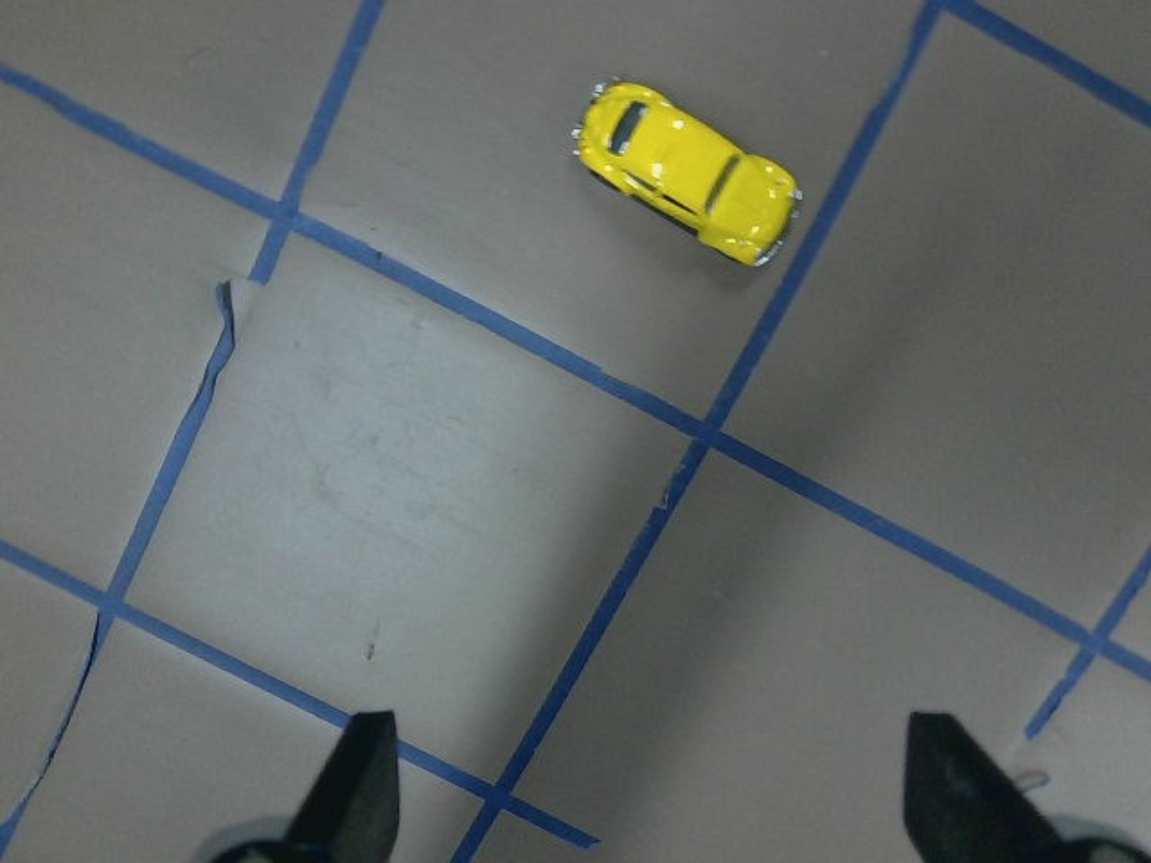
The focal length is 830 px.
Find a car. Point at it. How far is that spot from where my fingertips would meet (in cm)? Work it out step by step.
Where the fingertips would meet: pixel (644, 733), depth: about 16.0 cm
Car: pixel (687, 171), depth: about 37.7 cm
Ahead = object depth - fingertip depth = 37.7 - 16.0 = 21.7 cm
Right of the fingertips: about 3.6 cm
Down from the fingertips: about -17.6 cm
Distance = sqrt(ahead^2 + right^2 + down^2) = sqrt(21.7^2 + 3.6^2 + (-17.6)^2) = 28.2 cm
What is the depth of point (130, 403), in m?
0.43
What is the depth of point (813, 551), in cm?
43.2
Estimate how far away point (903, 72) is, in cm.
38.5
